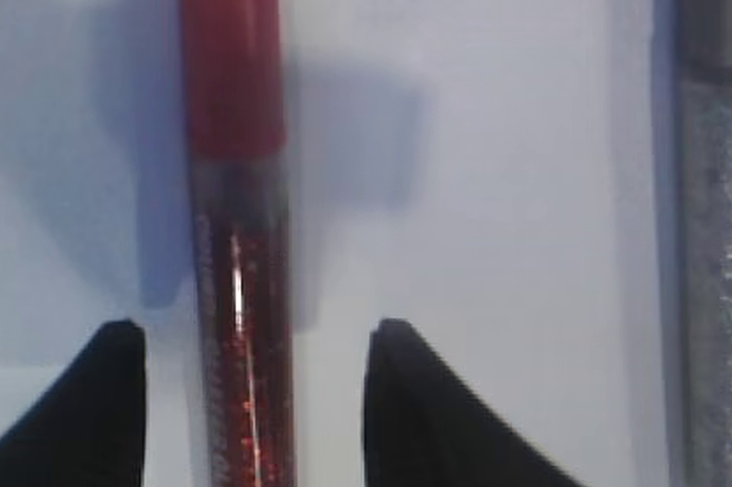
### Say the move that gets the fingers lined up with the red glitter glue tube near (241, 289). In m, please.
0.002 left; 0.012 up

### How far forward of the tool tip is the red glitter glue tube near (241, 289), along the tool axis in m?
0.005

